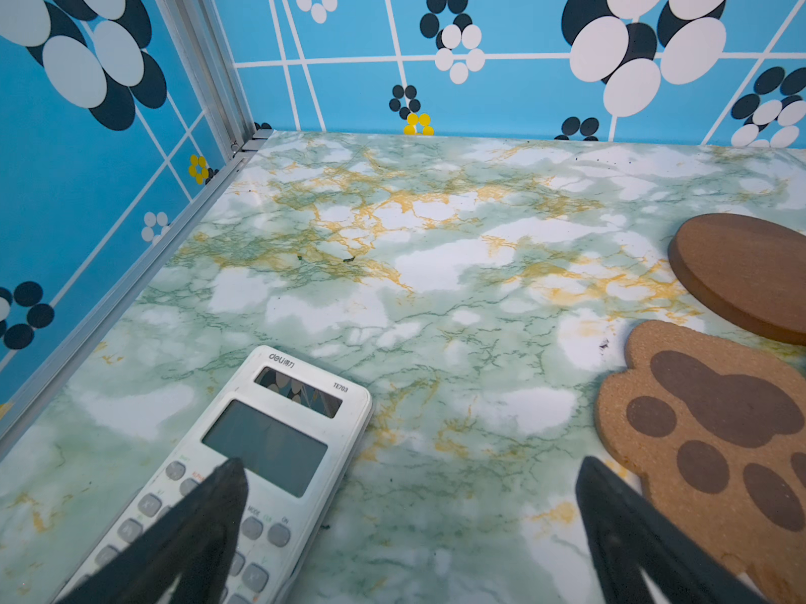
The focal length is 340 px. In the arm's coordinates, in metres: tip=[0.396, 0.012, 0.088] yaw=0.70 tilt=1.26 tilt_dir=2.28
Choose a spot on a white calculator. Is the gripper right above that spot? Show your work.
White calculator: pixel (288, 416)
Going straight down, the gripper lands at: (410, 538)
Offset right in the image: about -0.061 m
Offset up in the image: about 0.045 m
Image right, in the arm's axes = (cos(yaw), sin(yaw)) = (cos(0.70), sin(0.70)) = (0.765, 0.644)
Image up, in the arm's axes = (-sin(yaw), cos(yaw)) = (-0.644, 0.765)
Move = offset right * image right + offset up * image up = -0.061 * (0.765, 0.644) + 0.045 * (-0.644, 0.765) = (-0.076, -0.005) m
New position = tip + move = (0.396, 0.012) + (-0.076, -0.005) = (0.320, 0.007) m
Length of the move = sqrt((-0.076)^2 + (-0.005)^2) = 0.076 m
Lined up (within 0.02 m)? 0.076 >= 0.02, so no
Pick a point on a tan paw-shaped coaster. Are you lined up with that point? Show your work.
Tan paw-shaped coaster: pixel (708, 418)
Going straight down, the gripper lands at: (410, 538)
Offset right in the image: about 0.151 m
Offset up in the image: about 0.043 m
Image right, in the arm's axes = (cos(yaw), sin(yaw)) = (cos(0.70), sin(0.70)) = (0.765, 0.644)
Image up, in the arm's axes = (-sin(yaw), cos(yaw)) = (-0.644, 0.765)
Move = offset right * image right + offset up * image up = 0.151 * (0.765, 0.644) + 0.043 * (-0.644, 0.765) = (0.088, 0.130) m
New position = tip + move = (0.396, 0.012) + (0.088, 0.130) = (0.484, 0.142) m
Length of the move = sqrt(0.088^2 + 0.130^2) = 0.157 m
Lined up (within 0.02 m)? 0.157 >= 0.02, so no
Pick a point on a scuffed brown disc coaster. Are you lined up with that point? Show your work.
Scuffed brown disc coaster: pixel (758, 271)
Going straight down, the gripper lands at: (410, 538)
Offset right in the image: about 0.235 m
Offset up in the image: about 0.132 m
Image right, in the arm's axes = (cos(yaw), sin(yaw)) = (cos(0.70), sin(0.70)) = (0.765, 0.644)
Image up, in the arm's axes = (-sin(yaw), cos(yaw)) = (-0.644, 0.765)
Move = offset right * image right + offset up * image up = 0.235 * (0.765, 0.644) + 0.132 * (-0.644, 0.765) = (0.095, 0.252) m
New position = tip + move = (0.396, 0.012) + (0.095, 0.252) = (0.491, 0.264) m
Length of the move = sqrt(0.095^2 + 0.252^2) = 0.269 m
Lined up (within 0.02 m)? 0.269 >= 0.02, so no
